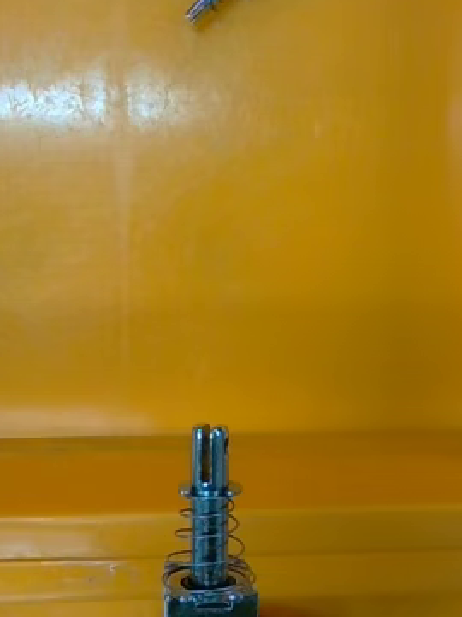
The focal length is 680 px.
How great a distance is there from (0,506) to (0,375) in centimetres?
6.6

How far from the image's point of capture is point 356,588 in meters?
0.214

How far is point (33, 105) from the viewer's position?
0.828 ft

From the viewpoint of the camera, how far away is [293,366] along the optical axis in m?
0.270

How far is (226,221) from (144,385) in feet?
0.238

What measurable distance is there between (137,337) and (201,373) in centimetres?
2.9

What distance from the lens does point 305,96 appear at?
0.258 meters

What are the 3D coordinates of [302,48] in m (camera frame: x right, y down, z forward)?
(0.026, -0.097, 0.256)

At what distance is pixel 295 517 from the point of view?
21.0 cm

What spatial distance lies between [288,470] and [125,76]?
0.157 metres

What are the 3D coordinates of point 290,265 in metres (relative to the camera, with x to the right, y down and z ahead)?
(0.023, -0.016, 0.265)

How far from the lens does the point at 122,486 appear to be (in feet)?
0.748

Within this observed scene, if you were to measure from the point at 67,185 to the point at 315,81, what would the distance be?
10.2 cm

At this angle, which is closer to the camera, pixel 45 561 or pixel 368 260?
pixel 45 561

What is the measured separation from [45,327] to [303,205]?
4.38 inches

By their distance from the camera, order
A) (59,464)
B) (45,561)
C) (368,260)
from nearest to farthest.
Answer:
(45,561)
(59,464)
(368,260)

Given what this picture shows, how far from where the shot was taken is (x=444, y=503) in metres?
0.213

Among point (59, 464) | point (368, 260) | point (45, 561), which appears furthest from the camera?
point (368, 260)

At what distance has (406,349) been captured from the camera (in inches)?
10.70

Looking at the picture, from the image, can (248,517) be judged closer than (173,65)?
Yes

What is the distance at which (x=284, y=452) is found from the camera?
0.258m

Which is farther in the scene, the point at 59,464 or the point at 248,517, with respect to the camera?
the point at 59,464

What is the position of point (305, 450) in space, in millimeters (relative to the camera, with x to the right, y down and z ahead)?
(29, 55, 260)
